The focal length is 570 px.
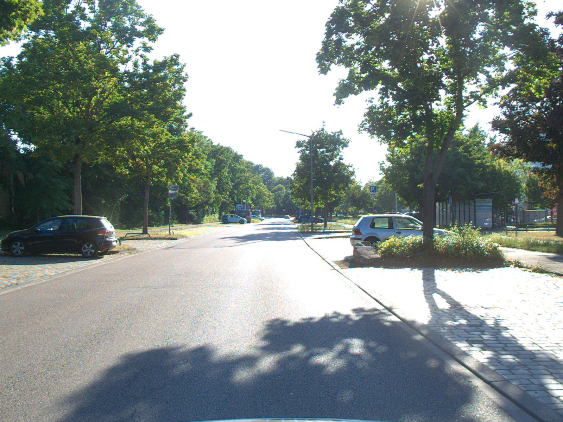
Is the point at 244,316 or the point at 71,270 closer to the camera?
the point at 244,316

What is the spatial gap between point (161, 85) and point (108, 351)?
18.7m

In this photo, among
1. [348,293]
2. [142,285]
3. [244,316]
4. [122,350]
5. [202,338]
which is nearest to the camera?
[122,350]

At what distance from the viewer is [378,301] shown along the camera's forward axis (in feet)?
34.3

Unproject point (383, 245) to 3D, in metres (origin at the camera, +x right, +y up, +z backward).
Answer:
(3.26, -1.05, -18.28)

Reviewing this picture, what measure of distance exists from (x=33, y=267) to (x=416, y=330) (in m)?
13.5

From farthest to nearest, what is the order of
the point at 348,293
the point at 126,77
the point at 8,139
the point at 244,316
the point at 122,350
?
the point at 8,139 → the point at 126,77 → the point at 348,293 → the point at 244,316 → the point at 122,350

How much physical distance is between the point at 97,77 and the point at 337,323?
740 inches

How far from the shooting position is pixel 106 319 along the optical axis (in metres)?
8.47

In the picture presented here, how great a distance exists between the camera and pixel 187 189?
70615 mm

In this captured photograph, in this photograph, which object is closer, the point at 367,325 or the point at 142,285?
the point at 367,325

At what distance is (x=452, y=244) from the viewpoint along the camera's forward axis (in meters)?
17.0

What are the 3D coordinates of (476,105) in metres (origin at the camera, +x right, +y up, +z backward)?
(6.07, 3.13, -17.83)

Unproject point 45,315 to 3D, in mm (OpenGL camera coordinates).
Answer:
(-3729, -1584, -8904)

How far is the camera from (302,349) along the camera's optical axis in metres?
6.64

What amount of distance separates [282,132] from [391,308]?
40.2 m

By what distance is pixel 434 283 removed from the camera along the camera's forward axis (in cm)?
1304

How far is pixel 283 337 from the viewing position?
7.25 metres

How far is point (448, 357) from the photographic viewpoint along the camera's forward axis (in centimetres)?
641

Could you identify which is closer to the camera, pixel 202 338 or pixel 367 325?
pixel 202 338

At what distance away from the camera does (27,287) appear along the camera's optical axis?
12854 millimetres

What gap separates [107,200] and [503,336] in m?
42.7

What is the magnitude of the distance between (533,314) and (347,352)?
12.5ft
